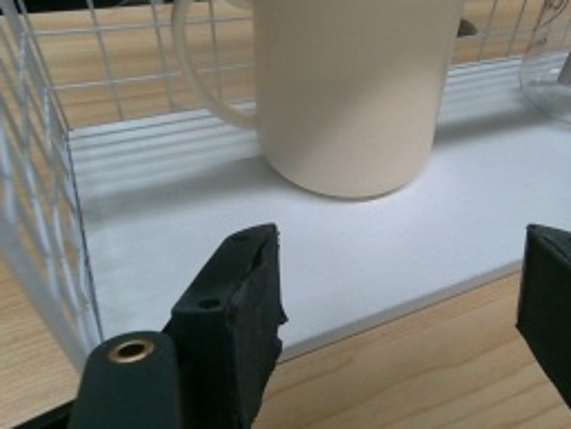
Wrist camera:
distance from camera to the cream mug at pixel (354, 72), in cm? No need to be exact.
18cm from the camera.
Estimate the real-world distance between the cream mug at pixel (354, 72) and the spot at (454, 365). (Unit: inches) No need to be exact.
5in or so.
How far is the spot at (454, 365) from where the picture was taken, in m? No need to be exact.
It's about 0.18m away.
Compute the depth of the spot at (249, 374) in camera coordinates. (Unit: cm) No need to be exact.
8cm from the camera.
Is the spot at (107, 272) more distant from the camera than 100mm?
Yes
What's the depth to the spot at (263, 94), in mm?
It's 207mm away.
